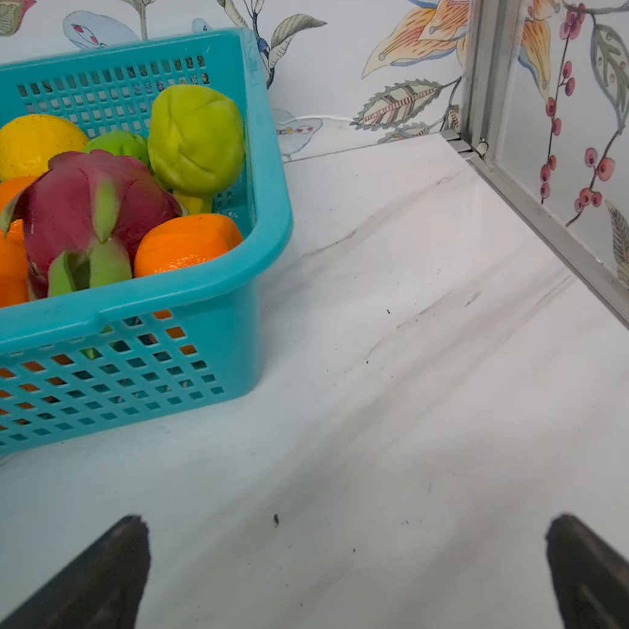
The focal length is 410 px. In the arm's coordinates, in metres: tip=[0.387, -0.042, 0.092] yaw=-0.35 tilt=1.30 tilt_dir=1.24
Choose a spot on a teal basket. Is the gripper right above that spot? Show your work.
Teal basket: pixel (27, 389)
Where the gripper would land: (358, 628)
Gap right in the image ≈ -0.129 m
Gap up in the image ≈ 0.067 m
Image right, in the arm's axes = (cos(yaw), sin(yaw)) = (cos(-0.35), sin(-0.35)) = (0.939, -0.343)
Image up, in the arm's axes = (-sin(yaw), cos(yaw)) = (0.343, 0.939)
Move = gap right × image right + gap up × image up = -0.129 × (0.939, -0.343) + 0.067 × (0.343, 0.939) = (-0.098, 0.107) m
New position = tip + move = (0.387, -0.042) + (-0.098, 0.107) = (0.289, 0.065) m
Distance to move = √((-0.098)² + 0.107²) = 0.145 m
Lined up (within 0.02 m)? 0.145 ≥ 0.02, so no
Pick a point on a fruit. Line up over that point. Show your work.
Fruit: pixel (91, 207)
Where the gripper would land: (358, 628)
Gap right in the image ≈ -0.128 m
Gap up in the image ≈ 0.155 m
Image right, in the arm's axes = (cos(yaw), sin(yaw)) = (cos(-0.35), sin(-0.35)) = (0.939, -0.343)
Image up, in the arm's axes = (-sin(yaw), cos(yaw)) = (0.343, 0.939)
Move = gap right × image right + gap up × image up = -0.128 × (0.939, -0.343) + 0.155 × (0.343, 0.939) = (-0.067, 0.189) m
New position = tip + move = (0.387, -0.042) + (-0.067, 0.189) = (0.320, 0.147) m
Distance to move = √((-0.067)² + 0.189²) = 0.201 m
Lined up before the move (within 0.02 m)? 0.201 ≥ 0.02, so no
